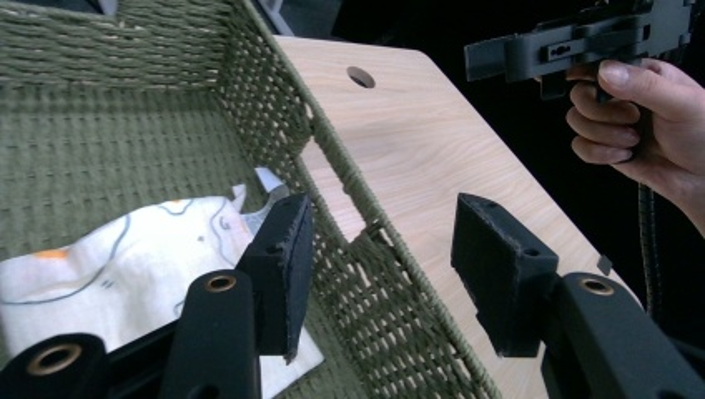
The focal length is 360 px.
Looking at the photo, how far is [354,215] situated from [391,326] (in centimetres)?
16.2

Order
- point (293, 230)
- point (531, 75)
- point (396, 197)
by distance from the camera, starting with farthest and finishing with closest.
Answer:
point (396, 197), point (531, 75), point (293, 230)

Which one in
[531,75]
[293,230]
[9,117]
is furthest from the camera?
[9,117]

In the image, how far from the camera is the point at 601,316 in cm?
5.8

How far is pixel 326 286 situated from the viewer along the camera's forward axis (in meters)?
0.28

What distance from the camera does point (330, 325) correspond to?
0.29 metres

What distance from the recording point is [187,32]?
30.8cm

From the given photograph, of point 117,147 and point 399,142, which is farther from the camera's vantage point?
point 399,142

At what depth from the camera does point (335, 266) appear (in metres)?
0.27

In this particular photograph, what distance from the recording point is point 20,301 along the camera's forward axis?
194 mm

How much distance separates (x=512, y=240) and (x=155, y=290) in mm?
221

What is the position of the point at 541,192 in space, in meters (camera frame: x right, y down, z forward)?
(0.326, -0.013, 0.622)

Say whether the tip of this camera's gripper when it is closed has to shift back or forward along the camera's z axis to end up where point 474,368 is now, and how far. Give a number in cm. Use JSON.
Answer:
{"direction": "forward", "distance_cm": 7.5}

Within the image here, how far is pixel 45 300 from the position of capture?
0.651ft

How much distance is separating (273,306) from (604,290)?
0.06 metres

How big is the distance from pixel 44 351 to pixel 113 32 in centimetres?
31.1

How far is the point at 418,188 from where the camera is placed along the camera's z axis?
45.7 centimetres

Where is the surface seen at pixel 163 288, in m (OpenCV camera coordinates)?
(-0.119, 0.056, 0.226)

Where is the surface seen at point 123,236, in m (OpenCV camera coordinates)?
(-0.140, 0.023, 0.220)

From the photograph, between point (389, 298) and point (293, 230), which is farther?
point (389, 298)

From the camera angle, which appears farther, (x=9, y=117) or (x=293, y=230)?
(x=9, y=117)

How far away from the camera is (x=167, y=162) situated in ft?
0.99

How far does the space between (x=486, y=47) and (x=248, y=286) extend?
0.811 ft

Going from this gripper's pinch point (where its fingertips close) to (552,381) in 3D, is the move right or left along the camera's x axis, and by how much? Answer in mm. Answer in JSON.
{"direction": "right", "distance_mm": 28}

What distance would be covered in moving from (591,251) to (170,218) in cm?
61.6

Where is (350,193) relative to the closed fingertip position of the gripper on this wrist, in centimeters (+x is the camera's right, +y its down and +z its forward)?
(-1.1, -1.1, 12.1)

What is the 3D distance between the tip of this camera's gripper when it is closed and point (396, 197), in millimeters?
317
